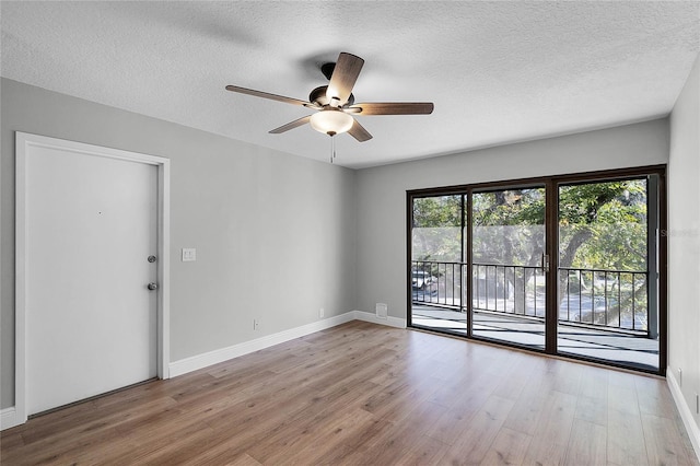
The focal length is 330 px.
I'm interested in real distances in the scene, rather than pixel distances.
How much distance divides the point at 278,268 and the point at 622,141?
4.10 metres

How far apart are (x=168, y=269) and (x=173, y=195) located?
74 centimetres

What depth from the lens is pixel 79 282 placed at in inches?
107

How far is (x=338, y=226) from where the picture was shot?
5238mm

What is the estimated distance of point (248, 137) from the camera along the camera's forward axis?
3744 millimetres

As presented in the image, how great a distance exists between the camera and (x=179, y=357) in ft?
10.8

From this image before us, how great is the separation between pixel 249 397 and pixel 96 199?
7.10ft

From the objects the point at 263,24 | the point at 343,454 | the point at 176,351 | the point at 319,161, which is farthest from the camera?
the point at 319,161

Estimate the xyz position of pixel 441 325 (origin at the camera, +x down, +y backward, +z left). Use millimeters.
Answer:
(1407, -4973, -1390)

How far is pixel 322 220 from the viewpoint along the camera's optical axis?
4.95 m

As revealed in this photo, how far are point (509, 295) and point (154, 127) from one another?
15.9 feet

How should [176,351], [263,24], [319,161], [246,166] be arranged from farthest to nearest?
[319,161]
[246,166]
[176,351]
[263,24]

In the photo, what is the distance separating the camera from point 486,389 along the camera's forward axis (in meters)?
2.95

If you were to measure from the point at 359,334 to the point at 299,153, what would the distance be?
267cm

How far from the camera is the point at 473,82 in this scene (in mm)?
2414

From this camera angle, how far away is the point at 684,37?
1.86 metres

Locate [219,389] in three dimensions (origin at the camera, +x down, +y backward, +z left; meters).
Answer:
(1.43, -2.97, 1.19)

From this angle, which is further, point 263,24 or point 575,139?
point 575,139

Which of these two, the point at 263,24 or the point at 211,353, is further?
the point at 211,353

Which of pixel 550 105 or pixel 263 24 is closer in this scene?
pixel 263 24

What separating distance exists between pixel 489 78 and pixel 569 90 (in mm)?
722

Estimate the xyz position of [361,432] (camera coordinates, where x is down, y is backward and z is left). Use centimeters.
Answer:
(142, -232, -8)

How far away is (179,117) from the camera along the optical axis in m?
3.14
